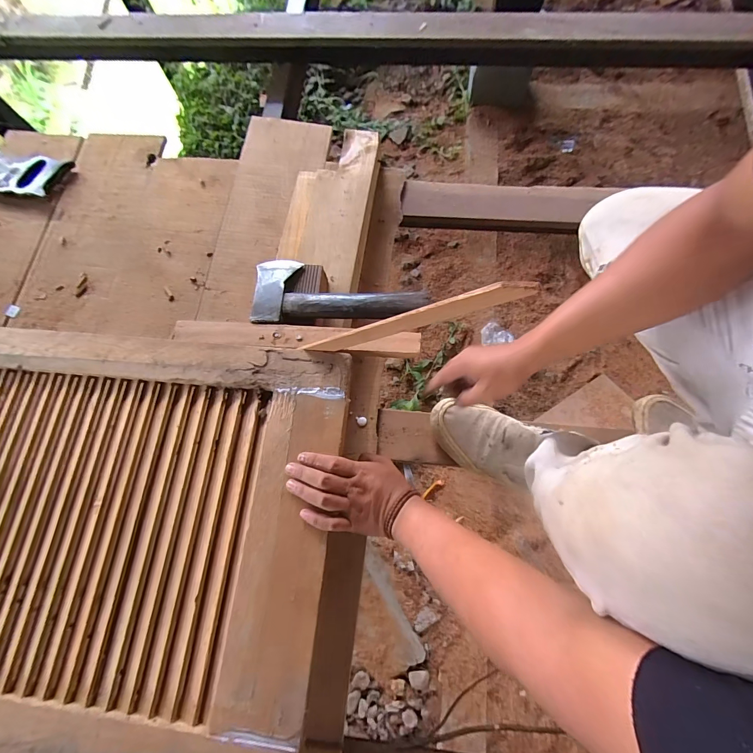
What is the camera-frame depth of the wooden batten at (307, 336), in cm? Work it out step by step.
Edge pixels: (174, 327), (420, 347)
Real size parallel to the image plane ~ 35.7 cm
Apparent size = sqrt((420 - 174)**2 + (347 - 327)**2) = 247 px
Focal length ~ 350 px
Distance = focal length * real size / apparent size = 350 * 35.7 / 247 = 50.6 cm
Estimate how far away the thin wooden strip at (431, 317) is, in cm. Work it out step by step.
Edge pixels: (311, 351), (536, 283)
Real size parallel to the image plane ~ 26.4 cm
Apparent size = sqrt((536 - 311)**2 + (351 - 283)**2) = 235 px
Distance = focal length * real size / apparent size = 350 * 26.4 / 235 = 39.3 cm
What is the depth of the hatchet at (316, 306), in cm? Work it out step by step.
Edge pixels: (253, 294), (428, 294)
Real size parallel to the image plane ~ 26.9 cm
Apparent size = 428 - 253 = 175 px
Distance = focal length * real size / apparent size = 350 * 26.9 / 175 = 53.8 cm
